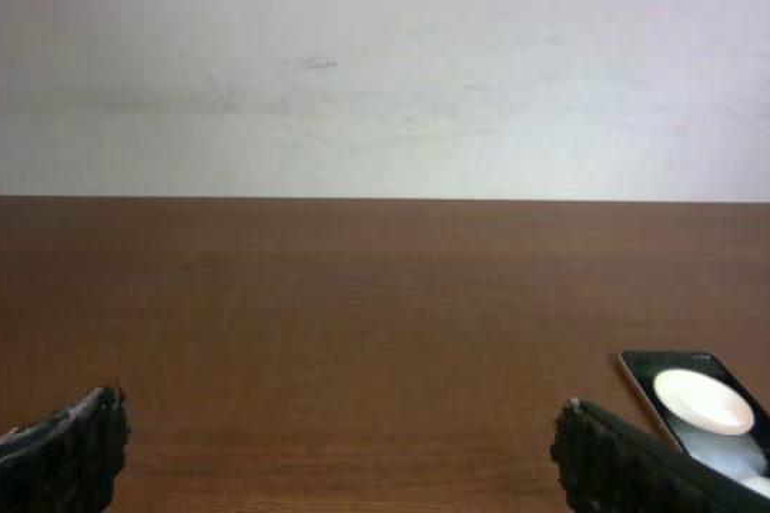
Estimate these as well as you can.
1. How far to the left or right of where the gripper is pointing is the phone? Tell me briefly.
Should be 23.8 centimeters to the right.
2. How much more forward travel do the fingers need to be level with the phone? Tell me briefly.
14.5 centimeters along the approach axis.
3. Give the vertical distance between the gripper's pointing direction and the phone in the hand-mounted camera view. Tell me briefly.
15.5 centimeters down in the wrist view.
